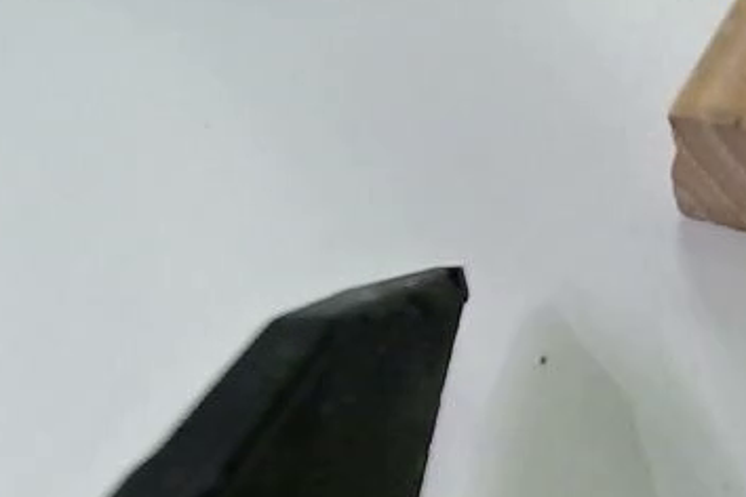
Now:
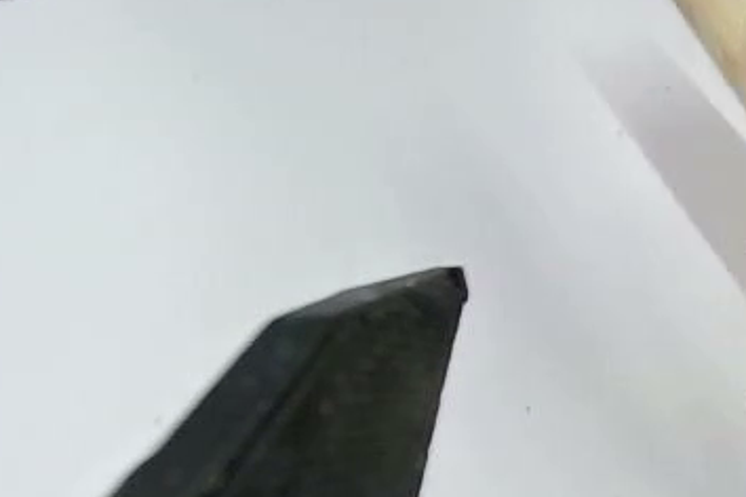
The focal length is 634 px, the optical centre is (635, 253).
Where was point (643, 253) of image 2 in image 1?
out of view
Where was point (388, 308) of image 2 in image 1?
on the gripper
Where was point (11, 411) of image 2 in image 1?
out of view
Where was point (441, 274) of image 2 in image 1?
on the gripper
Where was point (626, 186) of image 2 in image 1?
out of view
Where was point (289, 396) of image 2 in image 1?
on the gripper
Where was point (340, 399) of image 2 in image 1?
on the gripper
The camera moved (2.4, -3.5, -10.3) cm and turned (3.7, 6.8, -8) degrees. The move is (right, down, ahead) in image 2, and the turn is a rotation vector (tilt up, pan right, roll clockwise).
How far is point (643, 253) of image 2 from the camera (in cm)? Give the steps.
Match in image 1: out of view, so can't triangulate
Depth ≈ 25.1 cm
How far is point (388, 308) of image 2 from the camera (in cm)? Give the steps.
Match in image 1: it moves with the camera, so can't triangulate
Depth ≈ 7.8 cm
